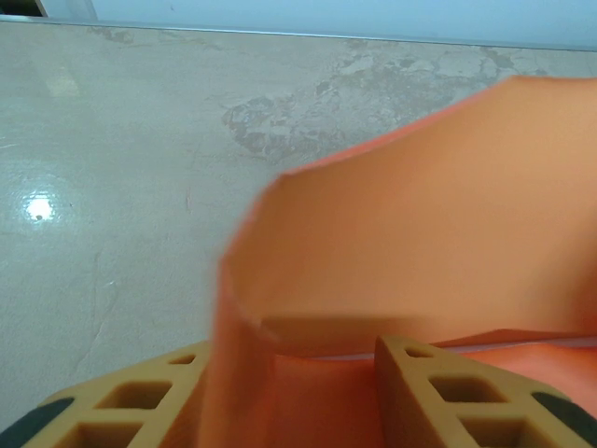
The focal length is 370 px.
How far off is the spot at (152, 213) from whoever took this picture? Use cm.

28.3 cm

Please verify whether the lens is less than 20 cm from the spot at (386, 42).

nope

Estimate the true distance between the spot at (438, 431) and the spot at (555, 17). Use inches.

25.8 in

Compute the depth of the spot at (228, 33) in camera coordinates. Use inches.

16.6 in

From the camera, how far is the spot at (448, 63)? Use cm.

42.6 cm

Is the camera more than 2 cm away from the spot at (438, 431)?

yep

